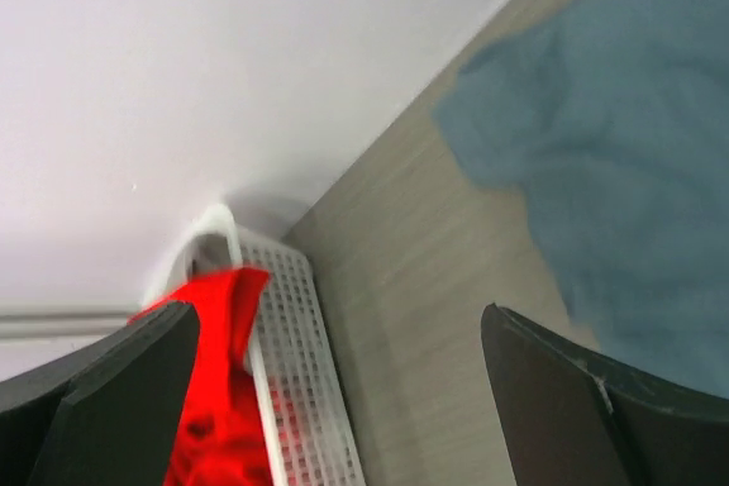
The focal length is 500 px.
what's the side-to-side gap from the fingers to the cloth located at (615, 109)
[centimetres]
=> The left/right displacement of the cloth located at (615, 109) relative to the tool tip is 15.2 centimetres right.
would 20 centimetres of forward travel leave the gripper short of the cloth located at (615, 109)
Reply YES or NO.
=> NO
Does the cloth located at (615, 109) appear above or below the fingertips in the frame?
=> In the frame, the cloth located at (615, 109) is above the fingertips.
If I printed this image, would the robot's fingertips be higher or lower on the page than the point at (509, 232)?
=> In the image, the robot's fingertips appear lower than the point at (509, 232).
